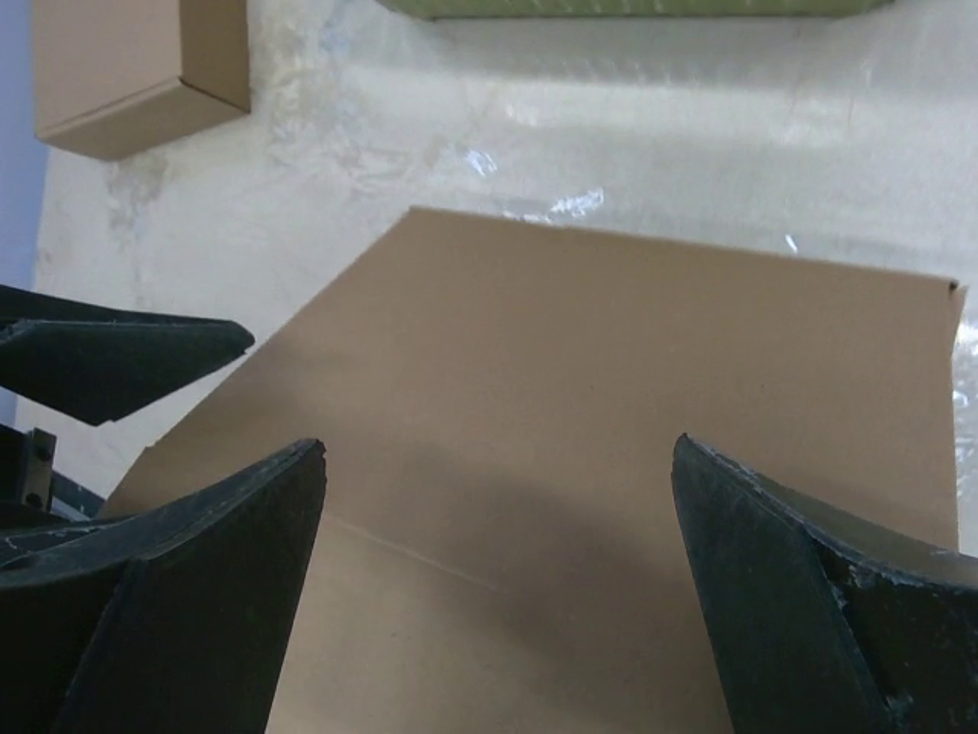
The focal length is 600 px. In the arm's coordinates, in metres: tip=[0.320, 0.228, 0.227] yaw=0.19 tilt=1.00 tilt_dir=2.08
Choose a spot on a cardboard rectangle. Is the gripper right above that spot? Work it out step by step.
Cardboard rectangle: at (511, 485)
Where the gripper would land: (574, 437)
Offset right in the image ≈ -0.014 m
Offset up in the image ≈ -0.014 m
Image right, in the arm's axes = (cos(yaw), sin(yaw)) = (cos(0.19), sin(0.19)) = (0.982, 0.189)
Image up, in the arm's axes = (-sin(yaw), cos(yaw)) = (-0.189, 0.982)
Move = offset right * image right + offset up * image up = -0.014 * (0.982, 0.189) + (-0.014) * (-0.189, 0.982) = (-0.011, -0.016) m
Target = tip + move = (0.320, 0.228) + (-0.011, -0.016) = (0.309, 0.212) m
Length of the move = sqrt((-0.011)^2 + (-0.016)^2) = 0.019 m
Lined up (within 0.02 m)? 0.019 < 0.02, so yes
